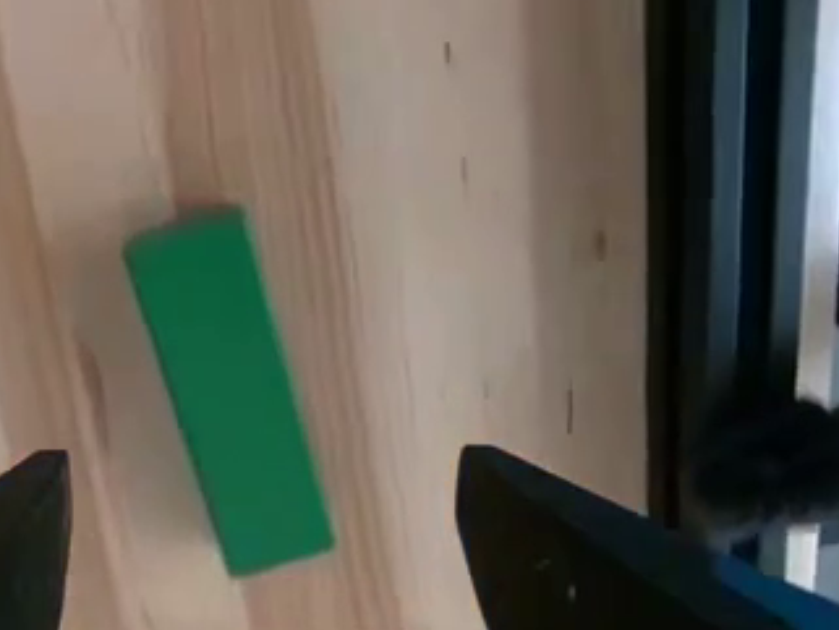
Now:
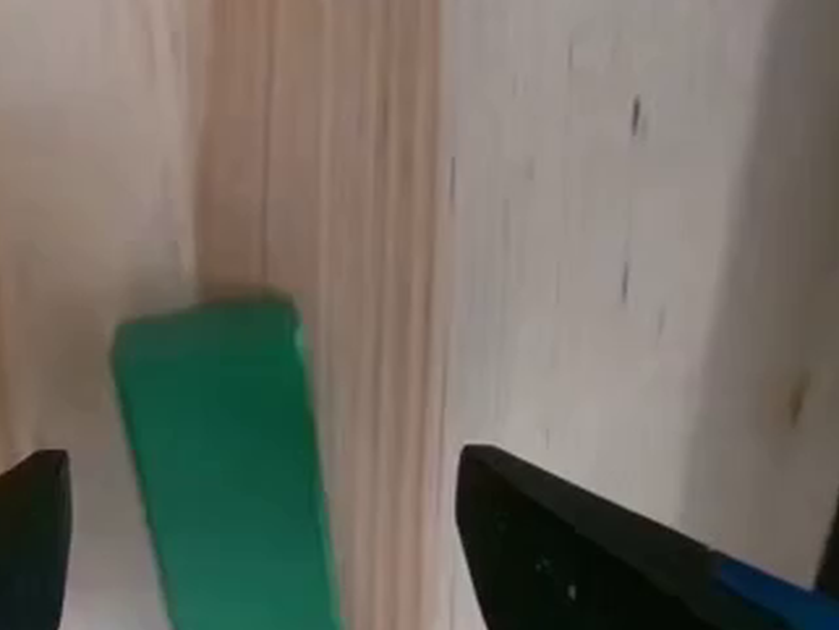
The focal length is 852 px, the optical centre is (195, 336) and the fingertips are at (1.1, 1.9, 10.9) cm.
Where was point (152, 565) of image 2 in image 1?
[176, 426]
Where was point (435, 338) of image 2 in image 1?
[342, 225]
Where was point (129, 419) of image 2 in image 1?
[144, 309]
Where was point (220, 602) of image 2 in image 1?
[225, 444]
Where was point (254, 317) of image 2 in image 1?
[217, 224]
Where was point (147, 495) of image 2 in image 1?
[165, 368]
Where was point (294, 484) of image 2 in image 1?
[262, 348]
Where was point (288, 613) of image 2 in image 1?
[271, 442]
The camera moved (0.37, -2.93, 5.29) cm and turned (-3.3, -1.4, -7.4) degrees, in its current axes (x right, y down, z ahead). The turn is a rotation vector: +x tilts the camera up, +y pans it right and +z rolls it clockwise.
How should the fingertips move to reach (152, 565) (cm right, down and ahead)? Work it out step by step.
Same point in image 1: (176, 426)
Lens distortion: small
Corrected for the turn = (176, 426) rotated by (3.3, 1.4, 7.4) degrees = (189, 375)
Parallax in y = 375 - 565 = -190 px
Pixels from centre = 375 - 336 = 39 px
Depth = (focal length * move down - pixels from centre * move ahead) / parallax = (852 * (-2.93) - 39 * 5.29) / (-190) = (-2496.36 - 206.31) / (-190) = -2702.67 / (-190) = 14.2 cm
Right of the camera = (x - centre x) * depth / focal length = (152 - 195) * 14.2 / 852 = -0.7 cm
Down from the camera = (y - centre y) * depth / focal length = (565 - 336) * 14.2 / 852 = 3.8 cm
From the fingertips = (right, down, depth) - fingertips = (-0.7, 3.8, 14.2) - (1.1, 1.9, 10.9) = (-1.8, 1.9, 3.3) cm
Would closing now pinch that exact spot? no
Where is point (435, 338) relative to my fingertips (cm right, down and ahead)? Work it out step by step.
Same point in image 1: (342, 225)
Lens distortion: small
Corrected for the turn = (342, 225) rotated by (3.3, 1.4, 7.4) degrees = (381, 196)
Parallax in y = 196 - 338 = -142 px
Pixels from centre = 196 - 336 = -140 px
Depth = (focal length * move down - pixels from centre * move ahead) / parallax = (852 * (-2.93) - (-140) * 5.29) / (-142) = (-2496.36 - (-740.6)) / (-142) = -1755.76 / (-142) = 12.4 cm
Right of the camera = (x - centre x) * depth / focal length = (435 - 195) * 12.4 / 852 = 3.5 cm
Down from the camera = (y - centre y) * depth / focal length = (338 - 336) * 12.4 / 852 = 0.0 cm
From the fingertips = (right, down, depth) - fingertips = (3.5, 0.0, 12.4) - (1.1, 1.9, 10.9) = (2.4, -1.9, 1.5) cm
Would closing now pinch that exact spot? no
